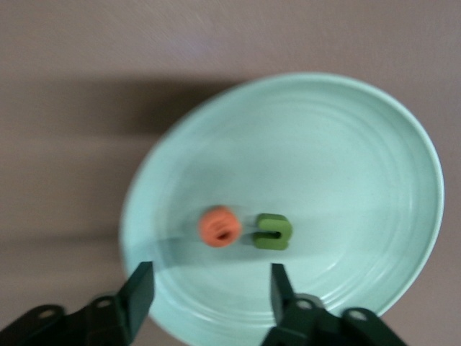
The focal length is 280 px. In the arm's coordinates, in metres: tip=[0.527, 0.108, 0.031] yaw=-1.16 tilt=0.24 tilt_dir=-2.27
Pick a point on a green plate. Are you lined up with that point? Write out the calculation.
Green plate: pixel (319, 149)
Where the gripper would land: (211, 249)
Offset right in the picture: about 0.070 m
Offset up in the picture: about 0.068 m
Picture right, in the arm's axes = (cos(yaw), sin(yaw)) = (cos(-1.16), sin(-1.16)) = (0.399, -0.917)
Picture up, in the arm's axes = (-sin(yaw), cos(yaw)) = (0.917, 0.399)
Move = offset right * picture right + offset up * picture up = 0.070 * (0.399, -0.917) + 0.068 * (0.917, 0.399) = (0.090, -0.037) m
New position = tip + move = (0.527, 0.108) + (0.090, -0.037) = (0.617, 0.071) m
Distance to move = sqrt(0.090^2 + (-0.037)^2) = 0.097 m
Lined up (within 0.02 m)? 0.097 >= 0.02, so no
